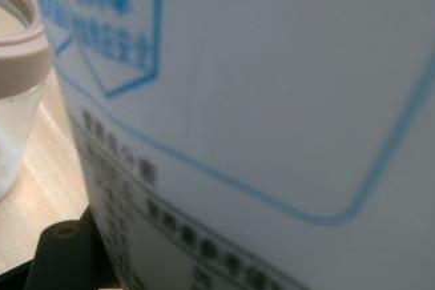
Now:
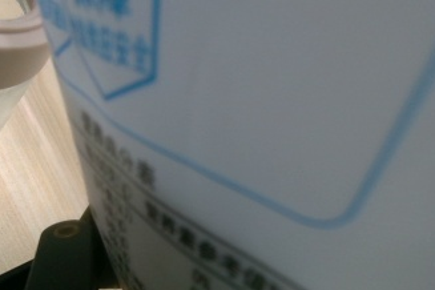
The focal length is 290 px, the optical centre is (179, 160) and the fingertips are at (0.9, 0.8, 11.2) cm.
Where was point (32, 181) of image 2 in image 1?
[65, 184]
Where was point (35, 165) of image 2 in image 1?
[65, 170]
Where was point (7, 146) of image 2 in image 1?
[39, 157]
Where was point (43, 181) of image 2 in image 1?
[74, 184]
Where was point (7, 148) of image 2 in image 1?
[39, 158]
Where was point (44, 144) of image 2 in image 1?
[71, 151]
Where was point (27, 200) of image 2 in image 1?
[62, 201]
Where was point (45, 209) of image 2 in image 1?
[80, 207]
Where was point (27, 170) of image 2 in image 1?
[59, 175]
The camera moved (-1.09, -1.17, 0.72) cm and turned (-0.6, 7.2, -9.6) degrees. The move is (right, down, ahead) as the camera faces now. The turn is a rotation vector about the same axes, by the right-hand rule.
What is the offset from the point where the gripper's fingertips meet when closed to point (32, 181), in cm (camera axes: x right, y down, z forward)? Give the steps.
Match in image 1: (65, 184)
Lens distortion: small
Without the rotation = (65, 184) rotated by (0.6, -7.2, 9.6) degrees = (18, 159)
Disparity in y = 159 - 181 = -22 px
Pixels from centre = 159 - 160 = -1 px
Depth = (focal length × move down - pixels from centre × move ahead) / disparity = (290 × (-1.17) - (-1) × 0.72) / (-22) = (-339.3 - (-0.72)) / (-22) = -338.58 / (-22) = 15.4 cm
Right of the camera = (x - centre x) × depth / focal length = (32 - 179) × 15.4 / 290 = -7.8 cm
Down from the camera = (y - centre y) × depth / focal length = (181 - 160) × 15.4 / 290 = 1.1 cm
From the fingertips = (right, down, depth) - fingertips = (-7.8, 1.1, 15.4) - (0.9, 0.8, 11.2) = (-8.7, 0.3, 4.2) cm
If I closed now, would that point be between the fingertips? no
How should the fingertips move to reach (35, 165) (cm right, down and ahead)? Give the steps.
Match in image 1: (65, 170)
Lens distortion: small
Without the rotation = (65, 170) rotated by (0.6, -7.2, 9.6) degrees = (21, 144)
Disparity in y = 144 - 165 = -21 px
Pixels from centre = 144 - 160 = -16 px
Depth = (focal length × move down - pixels from centre × move ahead) / disparity = (290 × (-1.17) - (-16) × 0.72) / (-21) = (-339.3 - (-11.52)) / (-21) = -327.78 / (-21) = 15.6 cm
Right of the camera = (x - centre x) × depth / focal length = (35 - 179) × 15.6 / 290 = -7.7 cm
Down from the camera = (y - centre y) × depth / focal length = (165 - 160) × 15.6 / 290 = 0.3 cm
From the fingertips = (right, down, depth) - fingertips = (-7.7, 0.3, 15.6) - (0.9, 0.8, 11.2) = (-8.6, -0.5, 4.4) cm
If I closed now, would that point be between the fingertips? no
